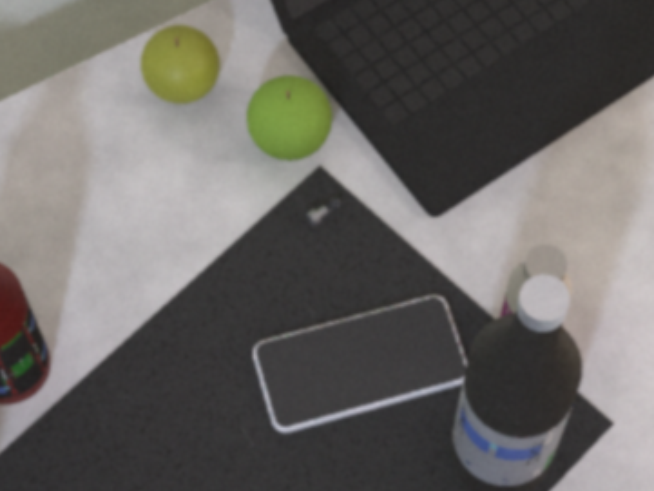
Kindly provide the distance between pixel <290, 423> and the phone at <359, 363>.
=> 0.07 meters
Work out how far pixel <290, 423> is from the camera's viewpoint.
=> 1.30 meters
If I drew a straight line from pixel <442, 205> to pixel <169, 160>, how long would it be?
=> 0.22 meters
Please tell me the depth of pixel <450, 107> as seen from the camera.
=> 1.40 meters
